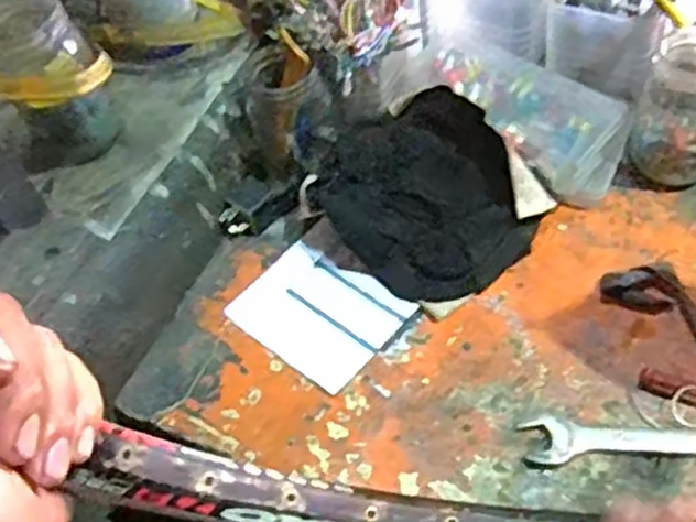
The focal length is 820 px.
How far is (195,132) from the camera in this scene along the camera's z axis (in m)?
0.59

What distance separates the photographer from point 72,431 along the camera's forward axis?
11.76 inches

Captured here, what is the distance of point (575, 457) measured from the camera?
19.27 inches

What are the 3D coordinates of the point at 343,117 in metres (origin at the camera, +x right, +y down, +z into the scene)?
(-0.004, -0.107, 0.611)

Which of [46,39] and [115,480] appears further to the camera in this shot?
[46,39]

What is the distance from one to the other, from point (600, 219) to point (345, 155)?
0.635 ft

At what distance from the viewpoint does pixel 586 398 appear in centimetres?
51.1

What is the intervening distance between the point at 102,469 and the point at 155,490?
31 mm

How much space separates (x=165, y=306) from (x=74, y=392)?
28.1 centimetres

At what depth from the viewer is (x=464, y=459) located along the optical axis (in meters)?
0.50

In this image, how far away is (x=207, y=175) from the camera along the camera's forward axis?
60.4cm

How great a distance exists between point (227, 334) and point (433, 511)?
0.21 m

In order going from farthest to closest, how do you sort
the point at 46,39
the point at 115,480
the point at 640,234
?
the point at 640,234 → the point at 46,39 → the point at 115,480

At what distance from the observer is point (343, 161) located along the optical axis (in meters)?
0.61

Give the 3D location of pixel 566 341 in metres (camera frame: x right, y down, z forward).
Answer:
(0.144, 0.053, 0.536)

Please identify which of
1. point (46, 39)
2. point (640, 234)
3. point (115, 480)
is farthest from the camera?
point (640, 234)

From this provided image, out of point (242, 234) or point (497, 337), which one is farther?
point (242, 234)

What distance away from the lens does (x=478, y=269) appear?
571 millimetres

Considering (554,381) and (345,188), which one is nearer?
(554,381)

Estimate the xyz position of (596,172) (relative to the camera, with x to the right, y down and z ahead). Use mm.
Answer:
(179, -64, 584)

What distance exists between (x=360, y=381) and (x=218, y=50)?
0.28 meters

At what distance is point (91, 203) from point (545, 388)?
0.33m

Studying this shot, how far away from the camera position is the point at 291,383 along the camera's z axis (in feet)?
1.81
